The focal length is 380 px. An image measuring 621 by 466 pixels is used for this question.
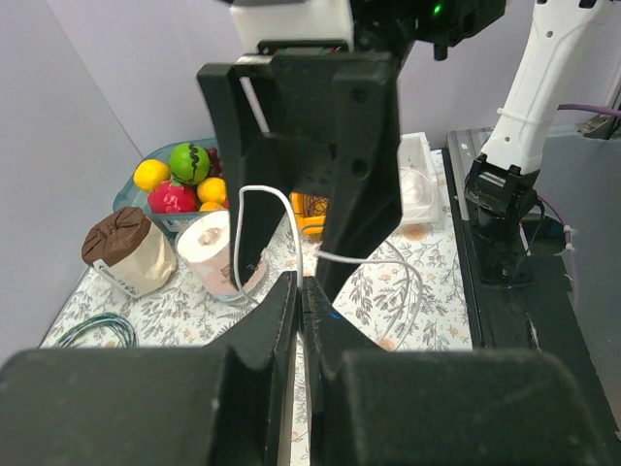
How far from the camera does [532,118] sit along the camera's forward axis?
451 mm

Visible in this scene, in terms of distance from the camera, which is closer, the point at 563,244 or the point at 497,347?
the point at 497,347

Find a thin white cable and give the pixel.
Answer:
(292, 218)

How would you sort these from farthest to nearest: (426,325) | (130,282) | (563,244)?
(130,282) → (563,244) → (426,325)

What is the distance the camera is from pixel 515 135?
1.544 ft

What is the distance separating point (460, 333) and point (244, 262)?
39.9cm

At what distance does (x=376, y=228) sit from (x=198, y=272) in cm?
41.9

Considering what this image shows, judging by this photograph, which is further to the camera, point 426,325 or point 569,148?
point 569,148

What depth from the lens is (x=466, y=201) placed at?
670 mm

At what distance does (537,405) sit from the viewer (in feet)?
0.100

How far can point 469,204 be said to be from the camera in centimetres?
65.9

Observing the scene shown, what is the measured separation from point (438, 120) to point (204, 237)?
1.784 ft

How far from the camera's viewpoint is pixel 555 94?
1.422 ft

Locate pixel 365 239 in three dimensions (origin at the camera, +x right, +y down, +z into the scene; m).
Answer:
(0.035, 0.002, 0.214)

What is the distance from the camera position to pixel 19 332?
2.142 feet

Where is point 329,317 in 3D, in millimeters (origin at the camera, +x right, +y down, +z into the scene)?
(7, 21, 98)

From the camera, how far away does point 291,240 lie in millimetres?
703

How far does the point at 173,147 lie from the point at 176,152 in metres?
0.153
